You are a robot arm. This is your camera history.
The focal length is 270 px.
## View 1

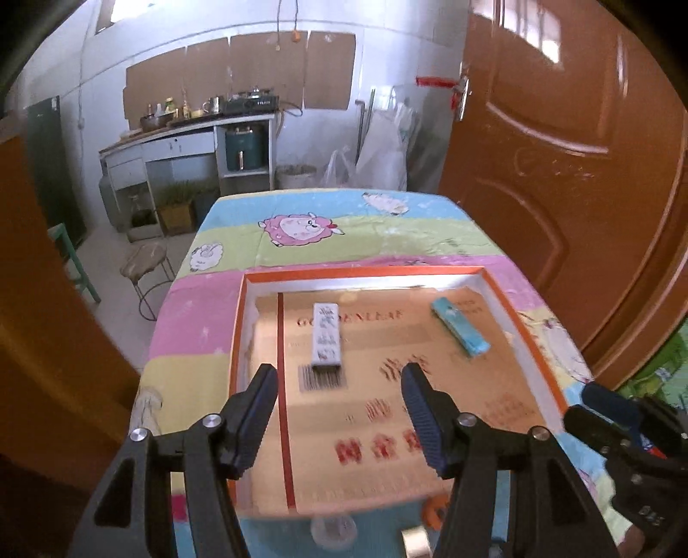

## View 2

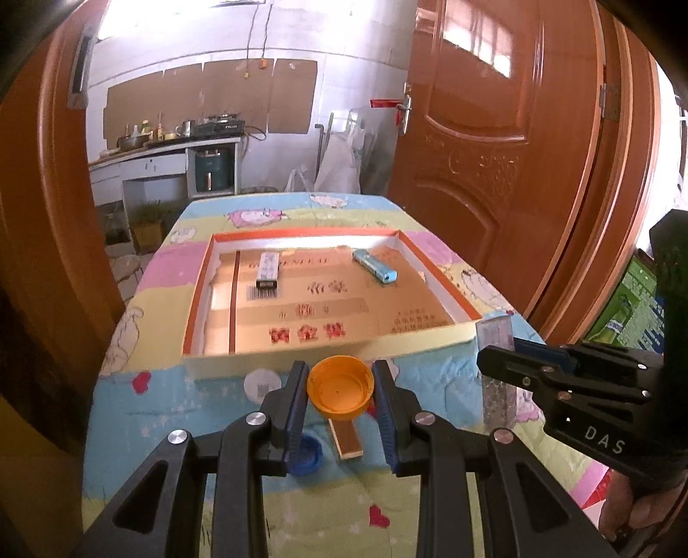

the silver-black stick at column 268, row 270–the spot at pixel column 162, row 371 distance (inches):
7
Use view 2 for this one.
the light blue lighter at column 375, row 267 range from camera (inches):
14
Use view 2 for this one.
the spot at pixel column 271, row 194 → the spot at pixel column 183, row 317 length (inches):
19
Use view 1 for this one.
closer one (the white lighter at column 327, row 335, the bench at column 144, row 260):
white lighter
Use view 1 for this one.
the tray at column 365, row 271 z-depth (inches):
11
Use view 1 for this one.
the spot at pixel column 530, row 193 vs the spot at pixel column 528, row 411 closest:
spot at pixel column 528, row 411
